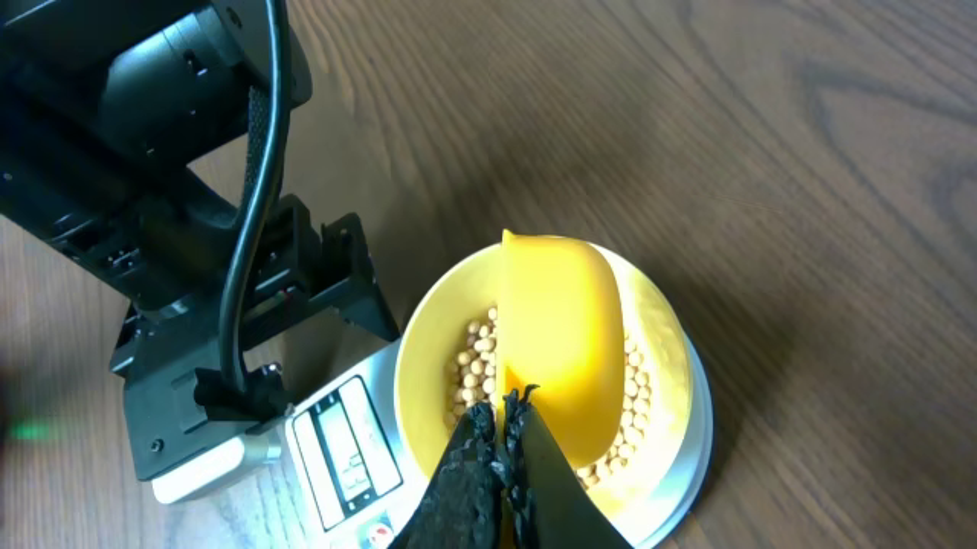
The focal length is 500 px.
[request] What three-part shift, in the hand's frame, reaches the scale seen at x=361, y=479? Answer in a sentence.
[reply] That's 0.067 meters left, 0.143 meters down and 0.125 meters forward.
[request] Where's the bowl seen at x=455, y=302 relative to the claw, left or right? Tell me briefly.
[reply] Left.
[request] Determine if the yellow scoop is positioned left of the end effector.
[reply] No
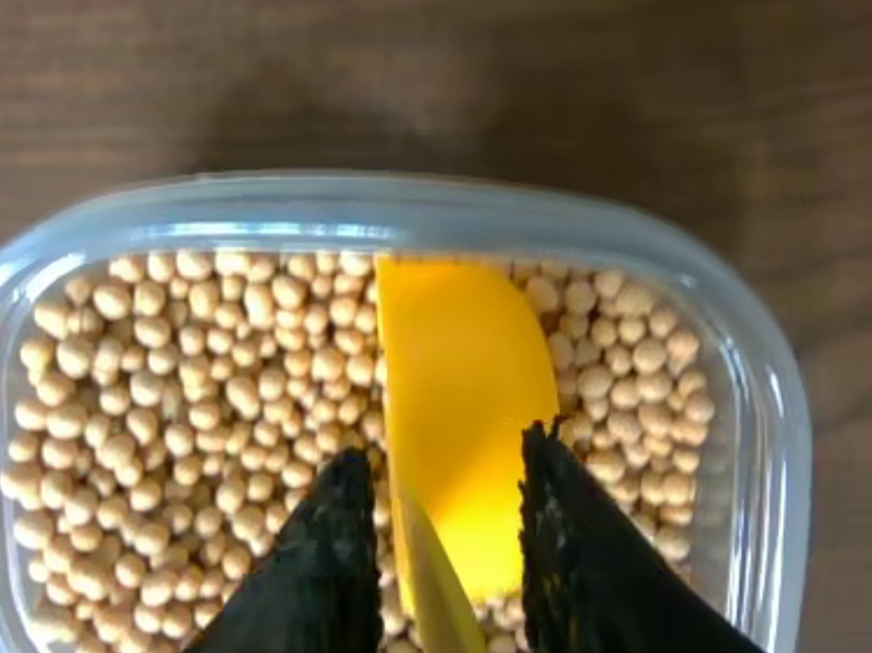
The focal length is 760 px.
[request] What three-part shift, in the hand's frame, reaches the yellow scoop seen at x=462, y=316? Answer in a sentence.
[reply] That's 0.007 meters right, 0.003 meters up and 0.046 meters forward.
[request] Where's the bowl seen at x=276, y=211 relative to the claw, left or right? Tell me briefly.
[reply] Left.
